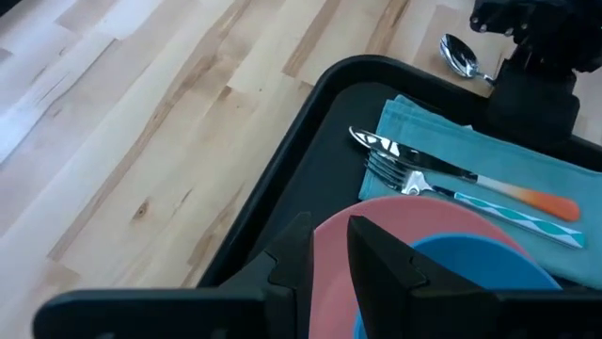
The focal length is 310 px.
> Of pixel (29, 134) and pixel (388, 291), which lies nearer to the camera?
pixel (388, 291)
> What's the z-distance of pixel (134, 86) from the camera in centimetres? Digits only.
32.7
> Determine whether pixel (580, 199) is positioned farther from the camera than pixel (191, 26). Yes or no?
no
> How far away from the viewer does pixel (564, 156) sit in centimetres? Digits only.
31.2
> Looking at this photo, what's the depth of pixel (118, 174) in centimetres? Digits only.
29.2
